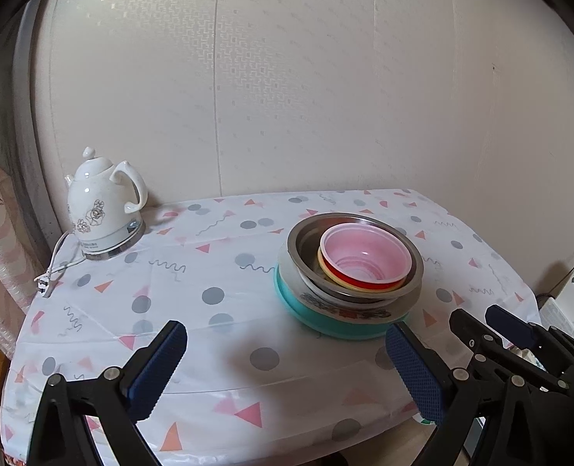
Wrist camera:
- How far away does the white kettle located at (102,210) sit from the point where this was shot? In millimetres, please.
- Around 310 millimetres.
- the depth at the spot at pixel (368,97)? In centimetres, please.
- 52.7 centimetres or so.
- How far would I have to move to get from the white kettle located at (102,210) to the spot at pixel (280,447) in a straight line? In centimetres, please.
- They're about 41.5 centimetres apart.
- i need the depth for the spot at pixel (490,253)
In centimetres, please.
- Close to 40.6 centimetres.
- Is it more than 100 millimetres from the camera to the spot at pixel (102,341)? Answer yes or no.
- Yes
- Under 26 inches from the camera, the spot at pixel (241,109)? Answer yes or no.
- Yes
